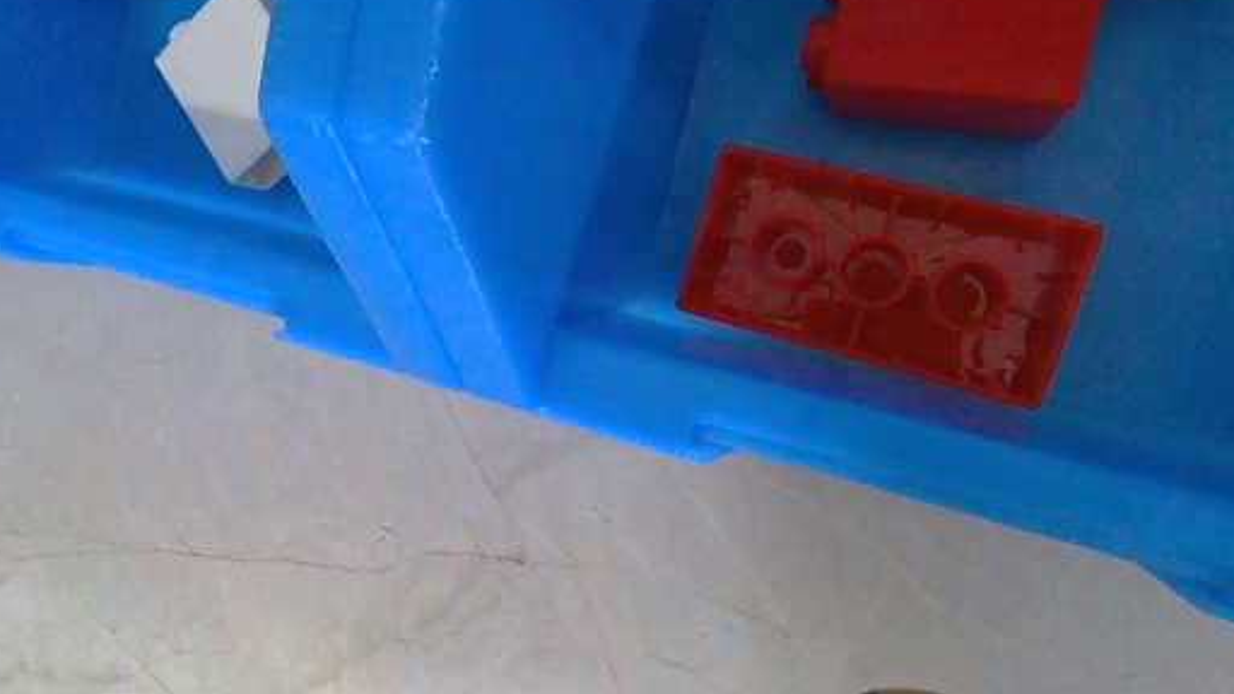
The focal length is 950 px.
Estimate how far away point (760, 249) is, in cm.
17.3
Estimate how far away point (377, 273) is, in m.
0.13
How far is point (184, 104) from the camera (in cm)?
22.8
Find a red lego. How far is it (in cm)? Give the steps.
Pixel: (953, 290)
Edge pixels: (704, 216), (1071, 318)
Size in pixels = sqrt((1071 - 704)^2 + (318 - 216)^2) = 381 px
Actual size ≈ 6.3 cm
Distance from the camera = focal length * actual size / size in pixels = 950 * 6.3 / 381 = 15.7 cm
